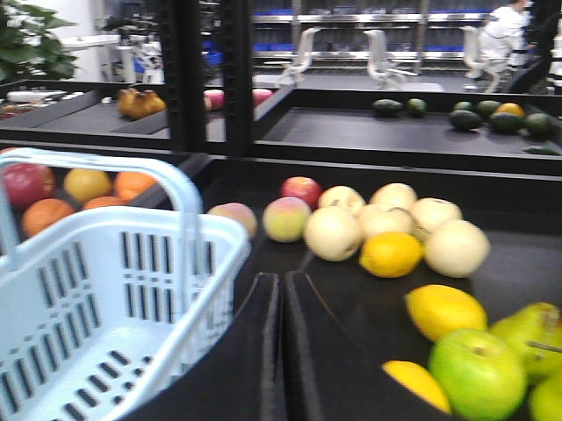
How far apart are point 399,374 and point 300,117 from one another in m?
1.197

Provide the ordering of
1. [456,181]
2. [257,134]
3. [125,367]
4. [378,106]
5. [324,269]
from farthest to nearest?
1. [378,106]
2. [257,134]
3. [456,181]
4. [324,269]
5. [125,367]

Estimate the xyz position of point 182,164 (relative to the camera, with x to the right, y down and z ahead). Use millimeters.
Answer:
(-197, -66, 885)

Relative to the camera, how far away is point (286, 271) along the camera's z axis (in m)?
0.643

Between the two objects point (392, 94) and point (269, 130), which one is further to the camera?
point (392, 94)

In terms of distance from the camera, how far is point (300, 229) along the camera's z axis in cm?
70.1

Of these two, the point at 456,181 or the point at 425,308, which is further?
the point at 456,181

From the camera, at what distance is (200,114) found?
3.214 feet

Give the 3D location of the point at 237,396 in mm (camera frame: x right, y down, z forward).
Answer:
(-6, 29, 64)

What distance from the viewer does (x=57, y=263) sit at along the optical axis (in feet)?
1.416

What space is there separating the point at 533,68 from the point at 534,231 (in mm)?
1871

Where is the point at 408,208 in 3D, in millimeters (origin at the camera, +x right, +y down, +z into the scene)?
(211, 18, 710)

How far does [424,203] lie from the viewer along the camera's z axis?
69.8 cm

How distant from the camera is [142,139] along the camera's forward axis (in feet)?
3.518

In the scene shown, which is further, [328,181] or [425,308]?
[328,181]

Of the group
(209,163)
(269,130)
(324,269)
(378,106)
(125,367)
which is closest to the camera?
(125,367)

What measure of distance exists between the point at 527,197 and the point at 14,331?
2.659 ft

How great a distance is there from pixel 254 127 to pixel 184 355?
69.1 cm

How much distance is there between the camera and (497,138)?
1.257m

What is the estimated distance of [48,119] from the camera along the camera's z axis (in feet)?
4.974

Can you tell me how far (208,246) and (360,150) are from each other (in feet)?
1.864

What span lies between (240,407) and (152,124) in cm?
139.2

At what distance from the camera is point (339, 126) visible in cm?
138.4
